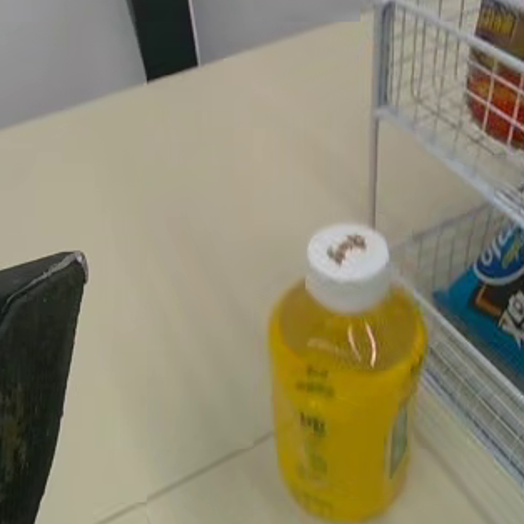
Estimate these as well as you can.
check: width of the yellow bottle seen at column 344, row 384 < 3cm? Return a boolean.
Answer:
False
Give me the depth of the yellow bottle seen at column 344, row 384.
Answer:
Roughly 9.5in
